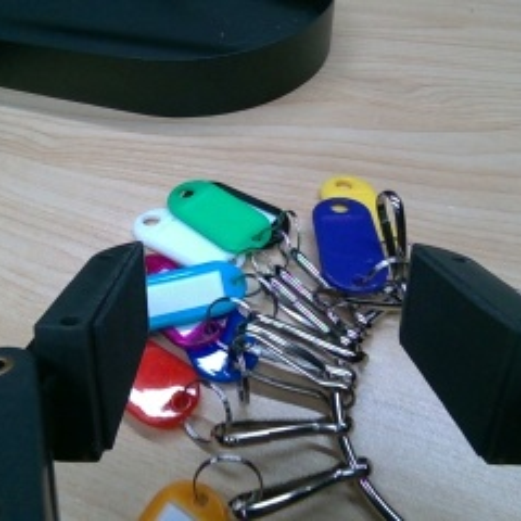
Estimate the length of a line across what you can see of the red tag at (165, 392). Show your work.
Physical span ≈ 2.0 cm
Edges: (155, 426), (176, 358)
Apparent span = √((176 - 155)² + (426 - 358)²) = 71 px
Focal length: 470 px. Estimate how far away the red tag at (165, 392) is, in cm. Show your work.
Depth = focal length × physical span / apparent span = 470 × 2.0 / 71 = 13.2 cm
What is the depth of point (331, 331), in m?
0.141
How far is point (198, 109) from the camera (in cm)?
22.8
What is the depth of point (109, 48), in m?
0.278
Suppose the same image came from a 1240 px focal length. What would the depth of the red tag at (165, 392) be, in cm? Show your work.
Depth = focal length × physical span / apparent span = 1240 × 2.0 / 71 = 34.9 cm
